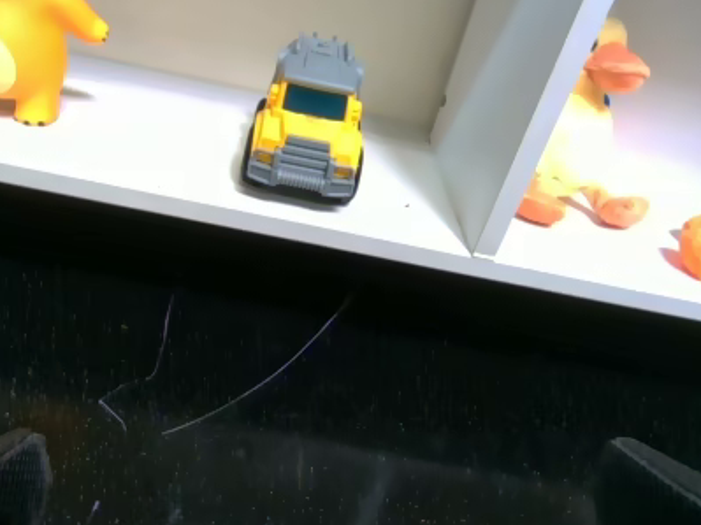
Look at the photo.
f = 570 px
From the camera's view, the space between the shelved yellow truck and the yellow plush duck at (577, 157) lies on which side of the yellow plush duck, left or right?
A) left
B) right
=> A) left
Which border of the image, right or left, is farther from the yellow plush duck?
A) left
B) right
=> A) left
